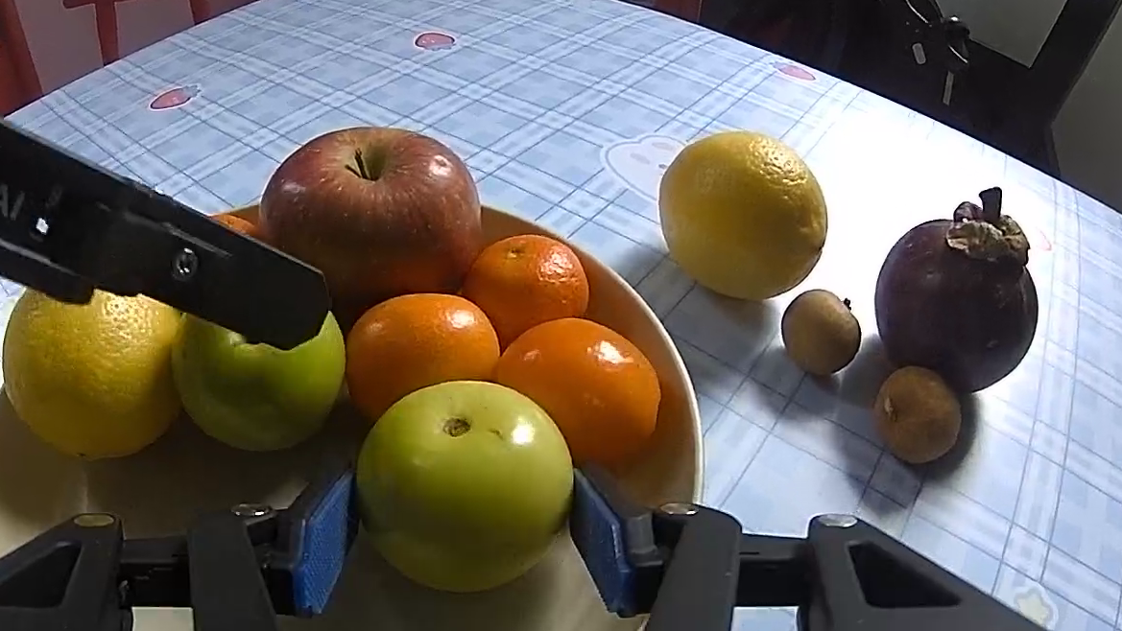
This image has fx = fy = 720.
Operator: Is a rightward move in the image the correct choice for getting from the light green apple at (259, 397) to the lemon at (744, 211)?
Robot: yes
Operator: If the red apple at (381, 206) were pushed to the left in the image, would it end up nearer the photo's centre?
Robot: no
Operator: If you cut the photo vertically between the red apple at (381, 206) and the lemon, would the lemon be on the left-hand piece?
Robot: no
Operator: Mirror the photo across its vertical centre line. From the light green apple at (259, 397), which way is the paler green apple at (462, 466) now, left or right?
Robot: left
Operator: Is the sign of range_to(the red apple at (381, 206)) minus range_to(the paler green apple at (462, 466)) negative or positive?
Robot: positive
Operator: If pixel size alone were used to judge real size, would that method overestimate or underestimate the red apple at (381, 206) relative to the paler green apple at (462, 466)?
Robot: underestimate
